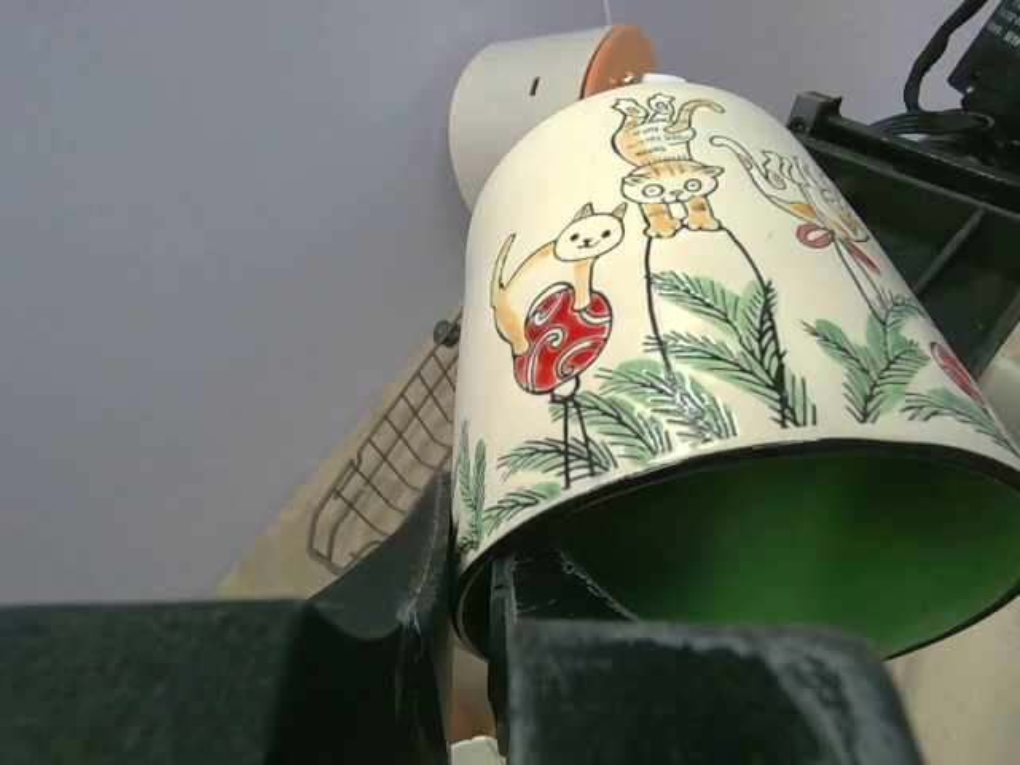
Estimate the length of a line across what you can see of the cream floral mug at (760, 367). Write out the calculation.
True span ≈ 8.6 cm
Endpoints: (459, 365), (964, 370)
Span in the image = sqrt((964 - 459)^2 + (370 - 365)^2) = 505 px
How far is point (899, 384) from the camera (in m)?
0.084
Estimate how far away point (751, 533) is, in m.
0.147
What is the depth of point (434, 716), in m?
0.071
